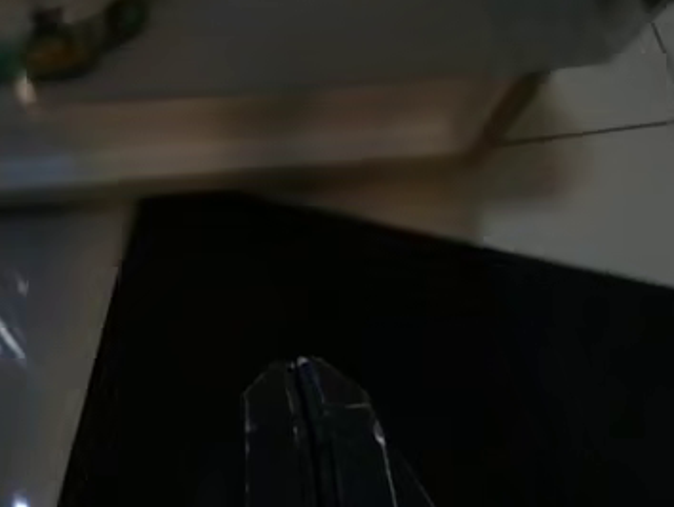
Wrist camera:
**Question:** For this image, determine the depth of the spot at pixel x=355, y=496. Use centimeters. Number only.
**Answer:** 7.6

**Question:** Which object has the greater depth, the spot at pixel x=475, y=164 or the spot at pixel x=299, y=380?
**Answer:** spot at pixel x=475, y=164

**Question:** Is it more than 100 cm from the camera to the spot at pixel x=416, y=204? Answer yes or no.
**Answer:** No

**Question:** Need depth of the spot at pixel x=170, y=279 from the camera. Use centimeters. Number only.
**Answer:** 71.3

**Question:** Along the viewing direction, how far away is the spot at pixel x=495, y=166, in centimeters? Number only.
**Answer:** 84.5

**Question:** Give me the range from the camera to the spot at pixel x=602, y=204. Use centimeters. Number only.
**Answer:** 84.8

